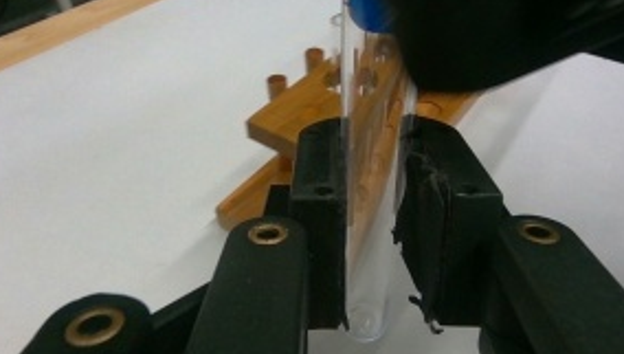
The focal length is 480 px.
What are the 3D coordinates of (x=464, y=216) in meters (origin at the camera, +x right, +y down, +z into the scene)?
(0.023, 0.006, 0.072)

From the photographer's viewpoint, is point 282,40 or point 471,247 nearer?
point 471,247

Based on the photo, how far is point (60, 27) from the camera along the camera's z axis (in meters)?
0.46

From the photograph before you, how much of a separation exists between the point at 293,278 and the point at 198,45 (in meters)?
0.36

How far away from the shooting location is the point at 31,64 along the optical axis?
1.237 ft

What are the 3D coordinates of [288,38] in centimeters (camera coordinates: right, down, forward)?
(-1.9, -11.7, 39.9)

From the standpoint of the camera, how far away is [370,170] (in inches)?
3.24

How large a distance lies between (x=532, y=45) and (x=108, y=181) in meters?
0.27

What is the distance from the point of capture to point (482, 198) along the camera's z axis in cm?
7.1

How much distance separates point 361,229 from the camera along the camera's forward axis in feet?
0.30

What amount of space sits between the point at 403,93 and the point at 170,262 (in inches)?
7.74

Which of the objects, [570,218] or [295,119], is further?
[570,218]

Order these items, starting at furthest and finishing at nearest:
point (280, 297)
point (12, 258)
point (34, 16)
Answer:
point (34, 16)
point (12, 258)
point (280, 297)

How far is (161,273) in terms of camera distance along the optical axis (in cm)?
23.7

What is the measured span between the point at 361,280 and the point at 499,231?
36 mm

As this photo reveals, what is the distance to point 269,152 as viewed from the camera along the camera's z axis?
0.972ft

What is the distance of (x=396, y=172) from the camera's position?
0.08 meters

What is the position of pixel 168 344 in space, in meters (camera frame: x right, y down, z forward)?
(-0.020, 0.023, 0.067)

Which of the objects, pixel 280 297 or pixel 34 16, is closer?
pixel 280 297

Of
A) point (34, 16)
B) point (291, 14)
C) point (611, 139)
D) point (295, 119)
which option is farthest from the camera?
point (34, 16)

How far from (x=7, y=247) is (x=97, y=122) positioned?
103 mm

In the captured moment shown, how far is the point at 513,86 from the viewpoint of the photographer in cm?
34.0

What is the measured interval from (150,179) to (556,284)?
25.6cm
